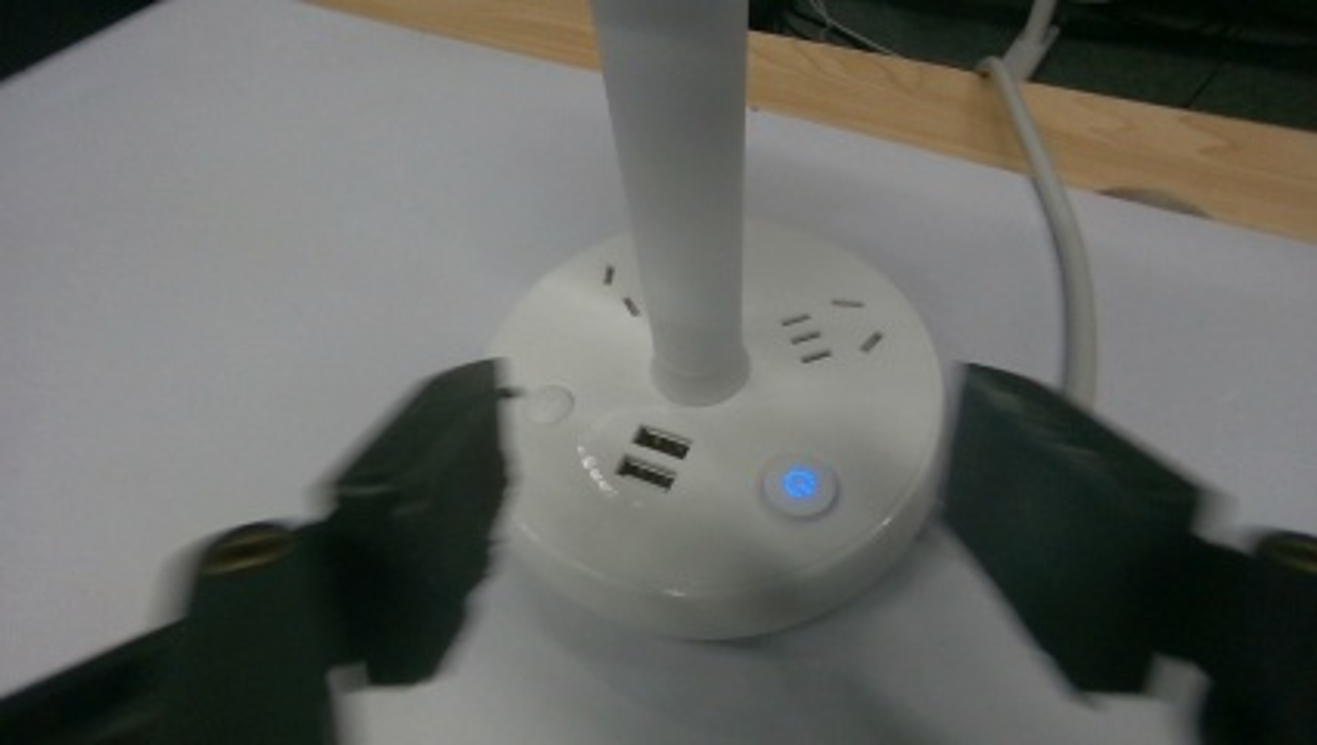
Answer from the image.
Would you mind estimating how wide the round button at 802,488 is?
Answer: 1.6cm.
